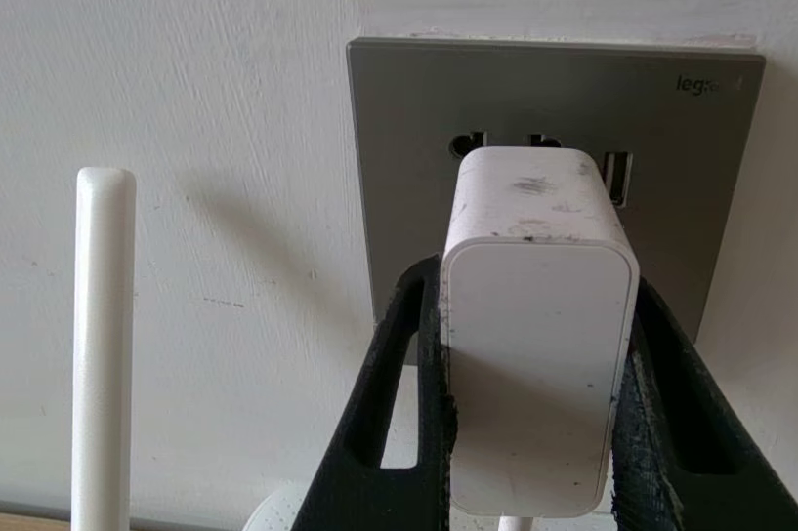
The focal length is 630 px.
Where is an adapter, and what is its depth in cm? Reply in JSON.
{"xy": [538, 337], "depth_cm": 10.0}
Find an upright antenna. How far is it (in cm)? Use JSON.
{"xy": [103, 387], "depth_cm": 15.5}
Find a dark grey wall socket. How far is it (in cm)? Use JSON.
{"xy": [556, 94], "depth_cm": 12.6}
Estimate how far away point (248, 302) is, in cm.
18.0
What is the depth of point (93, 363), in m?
0.154
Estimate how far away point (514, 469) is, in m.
0.115
